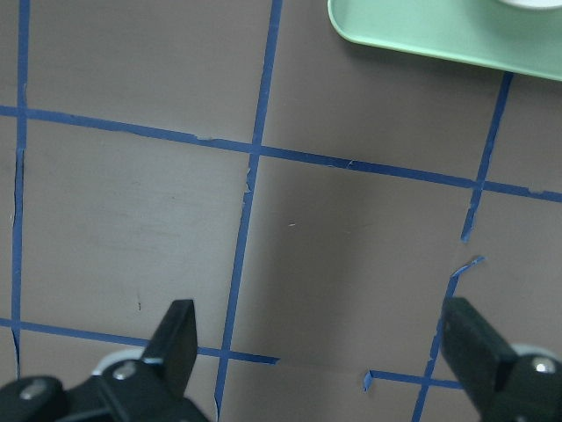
Measured from the camera, the spot at <428, 307> is 46 cm away.
The distance from the camera to the spot at <178, 125> comes out to 41 cm.
From the lens, the spot at <99, 75> is about 40 cm away.
The estimated distance from the spot at <428, 307> to the spot at <176, 367> is 39 cm.
By my estimate, the spot at <176, 367> is 12 cm from the camera.
